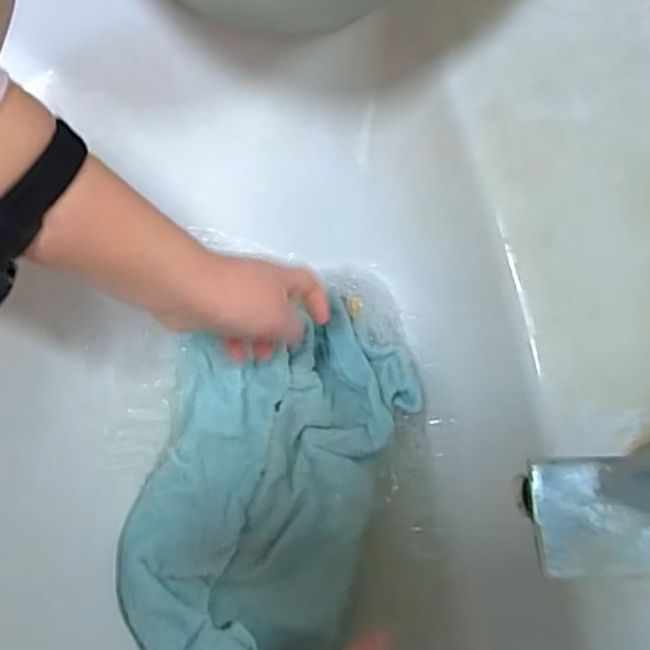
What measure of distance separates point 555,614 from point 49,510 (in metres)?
0.315

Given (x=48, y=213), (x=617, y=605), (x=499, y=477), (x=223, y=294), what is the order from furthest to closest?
(x=499, y=477) > (x=617, y=605) > (x=223, y=294) > (x=48, y=213)

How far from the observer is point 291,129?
18.79 inches

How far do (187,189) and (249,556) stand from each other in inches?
10.72

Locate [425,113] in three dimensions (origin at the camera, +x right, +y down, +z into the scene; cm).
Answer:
(7.0, -15.1, 45.7)

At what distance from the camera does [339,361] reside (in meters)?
0.530

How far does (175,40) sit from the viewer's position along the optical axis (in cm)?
44.2

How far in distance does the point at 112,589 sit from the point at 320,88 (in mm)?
368

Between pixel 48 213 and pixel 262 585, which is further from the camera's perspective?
pixel 262 585

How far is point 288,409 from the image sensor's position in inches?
20.37

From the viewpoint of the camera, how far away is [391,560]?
1.653 ft

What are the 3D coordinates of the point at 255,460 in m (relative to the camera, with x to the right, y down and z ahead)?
(-0.053, 0.095, 0.518)

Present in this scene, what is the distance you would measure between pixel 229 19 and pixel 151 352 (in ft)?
0.821

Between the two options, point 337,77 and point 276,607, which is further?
point 276,607

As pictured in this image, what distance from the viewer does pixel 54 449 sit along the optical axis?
45.1 centimetres

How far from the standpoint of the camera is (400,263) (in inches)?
20.50

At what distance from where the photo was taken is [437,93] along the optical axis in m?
0.454

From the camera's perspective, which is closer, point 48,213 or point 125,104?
point 48,213

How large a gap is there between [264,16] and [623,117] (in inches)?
10.02

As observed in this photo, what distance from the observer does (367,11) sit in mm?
442

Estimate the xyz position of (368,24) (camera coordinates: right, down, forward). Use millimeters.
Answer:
(30, -214, 446)

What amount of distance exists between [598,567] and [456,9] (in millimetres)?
350

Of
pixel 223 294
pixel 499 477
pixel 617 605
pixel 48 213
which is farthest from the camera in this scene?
pixel 499 477
